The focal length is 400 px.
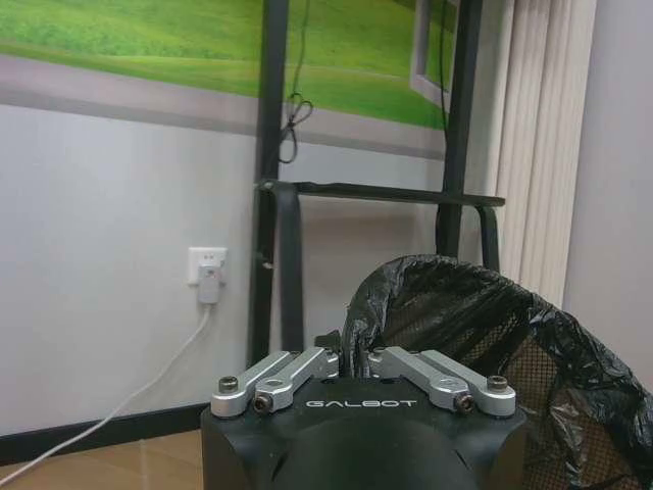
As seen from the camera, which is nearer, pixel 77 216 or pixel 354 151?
pixel 77 216

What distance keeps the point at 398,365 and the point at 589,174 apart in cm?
133.2

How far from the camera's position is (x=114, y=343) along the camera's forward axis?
84.8 centimetres

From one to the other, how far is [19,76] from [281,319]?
64.2cm

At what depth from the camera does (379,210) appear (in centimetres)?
109.7

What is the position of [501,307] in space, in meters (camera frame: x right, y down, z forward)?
(0.123, 0.041, 0.283)

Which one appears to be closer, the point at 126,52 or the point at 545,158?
the point at 126,52

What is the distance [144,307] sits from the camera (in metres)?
0.865

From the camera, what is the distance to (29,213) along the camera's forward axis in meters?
0.751

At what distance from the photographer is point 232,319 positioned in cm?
95.5

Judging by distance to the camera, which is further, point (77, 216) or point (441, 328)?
point (77, 216)

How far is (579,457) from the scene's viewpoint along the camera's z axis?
250 millimetres

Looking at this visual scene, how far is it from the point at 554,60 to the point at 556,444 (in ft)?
3.866

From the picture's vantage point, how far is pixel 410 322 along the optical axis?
0.861 ft

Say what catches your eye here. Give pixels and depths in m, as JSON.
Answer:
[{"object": "plugged-in wall outlet", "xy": [210, 272], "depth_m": 0.891}, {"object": "bin", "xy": [481, 326], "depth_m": 0.281}]

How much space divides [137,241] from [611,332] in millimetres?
1310

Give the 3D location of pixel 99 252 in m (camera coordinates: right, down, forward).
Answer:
(-0.467, 0.006, 0.812)

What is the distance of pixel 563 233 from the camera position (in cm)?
121.7
